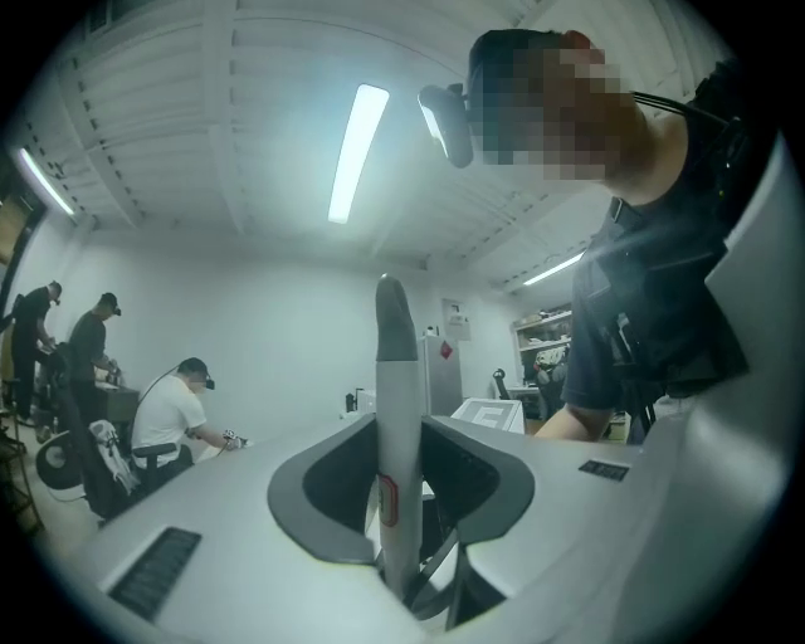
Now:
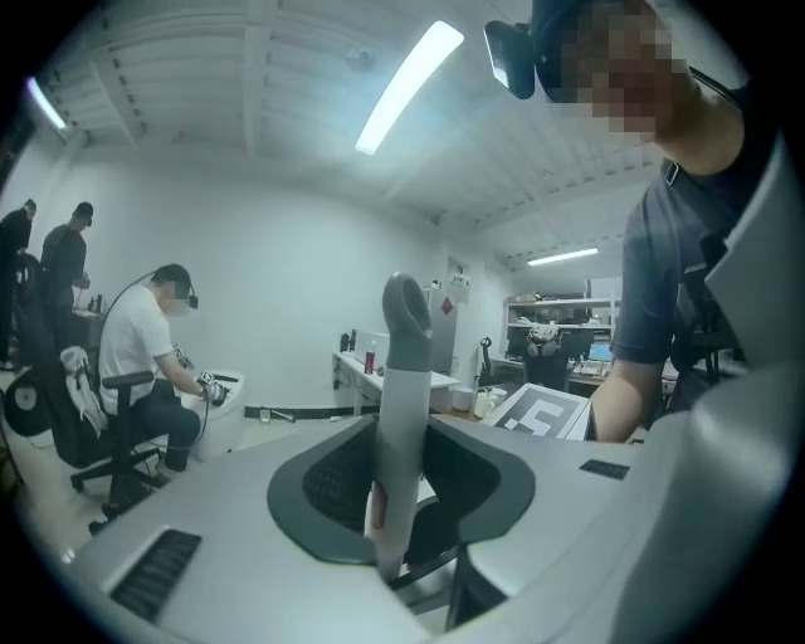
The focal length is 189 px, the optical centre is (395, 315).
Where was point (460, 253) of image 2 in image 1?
[453, 291]
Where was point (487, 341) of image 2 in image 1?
[500, 372]
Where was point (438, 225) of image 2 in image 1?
[426, 270]
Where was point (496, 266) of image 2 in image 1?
[493, 294]
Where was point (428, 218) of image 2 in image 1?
[415, 265]
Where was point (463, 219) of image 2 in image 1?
[449, 257]
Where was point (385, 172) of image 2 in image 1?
[365, 231]
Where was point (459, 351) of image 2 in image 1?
[470, 391]
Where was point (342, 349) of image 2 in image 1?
[348, 409]
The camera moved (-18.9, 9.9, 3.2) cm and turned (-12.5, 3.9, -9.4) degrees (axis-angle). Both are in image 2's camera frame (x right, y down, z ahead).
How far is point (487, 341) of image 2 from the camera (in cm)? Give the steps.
Same point in image 1: (500, 372)
Lens distortion: too large to triangulate
Depth by eye ≈ 293.9 cm
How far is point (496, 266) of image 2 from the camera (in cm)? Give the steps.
Same point in image 1: (493, 294)
Lens distortion: too large to triangulate
Depth by eye ≈ 349.4 cm
